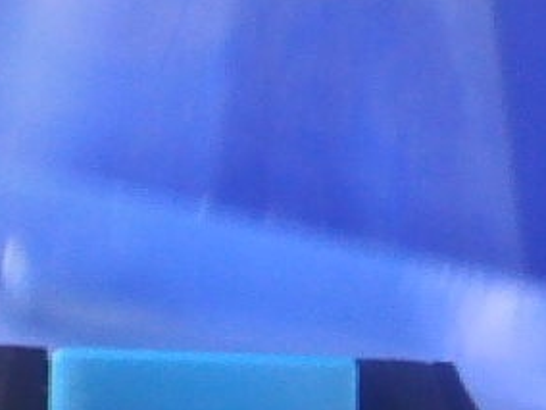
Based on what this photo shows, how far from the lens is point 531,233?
1.406 feet

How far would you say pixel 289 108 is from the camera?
1.412 feet

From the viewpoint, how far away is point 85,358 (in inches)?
3.94

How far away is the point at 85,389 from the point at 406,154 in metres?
0.353

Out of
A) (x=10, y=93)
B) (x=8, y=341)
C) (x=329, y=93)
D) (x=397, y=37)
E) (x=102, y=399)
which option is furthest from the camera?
(x=397, y=37)

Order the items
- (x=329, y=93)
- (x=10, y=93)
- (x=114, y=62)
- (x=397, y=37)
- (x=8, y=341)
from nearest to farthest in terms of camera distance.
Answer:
(x=8, y=341)
(x=10, y=93)
(x=114, y=62)
(x=329, y=93)
(x=397, y=37)

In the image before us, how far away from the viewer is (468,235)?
16.82 inches

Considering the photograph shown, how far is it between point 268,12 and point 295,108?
5.7 cm

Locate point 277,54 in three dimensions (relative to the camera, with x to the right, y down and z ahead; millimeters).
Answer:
(2, -70, 446)

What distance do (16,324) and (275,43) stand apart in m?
0.305

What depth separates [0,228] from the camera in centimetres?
15.8

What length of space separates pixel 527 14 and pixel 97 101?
22.1 centimetres

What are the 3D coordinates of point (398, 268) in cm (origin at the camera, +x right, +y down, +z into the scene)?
(2.4, 1.2, 18.3)

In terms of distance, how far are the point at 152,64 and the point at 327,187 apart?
0.307 feet

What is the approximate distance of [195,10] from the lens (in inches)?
17.38

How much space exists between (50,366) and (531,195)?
363 millimetres

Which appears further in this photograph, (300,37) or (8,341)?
(300,37)

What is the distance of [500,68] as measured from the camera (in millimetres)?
490

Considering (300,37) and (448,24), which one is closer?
(300,37)

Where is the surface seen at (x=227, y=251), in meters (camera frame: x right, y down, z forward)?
(-0.008, 0.008, 0.172)

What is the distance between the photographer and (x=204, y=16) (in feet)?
1.451

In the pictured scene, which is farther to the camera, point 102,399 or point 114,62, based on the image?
point 114,62

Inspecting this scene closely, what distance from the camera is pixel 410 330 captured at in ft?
0.581
